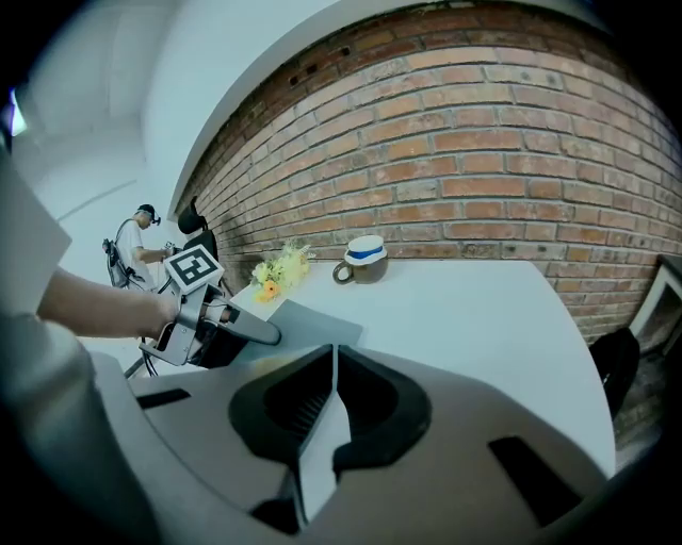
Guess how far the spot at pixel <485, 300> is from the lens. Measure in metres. 0.215 metres
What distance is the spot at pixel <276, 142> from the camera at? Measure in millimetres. 501 millimetres
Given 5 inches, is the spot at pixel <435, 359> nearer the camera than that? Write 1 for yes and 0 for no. 0
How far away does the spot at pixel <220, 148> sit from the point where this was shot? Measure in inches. 25.3 inches
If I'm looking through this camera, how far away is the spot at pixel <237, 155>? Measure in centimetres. 61.9 centimetres
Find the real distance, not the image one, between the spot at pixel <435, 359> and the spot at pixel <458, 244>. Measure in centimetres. 37.5 centimetres
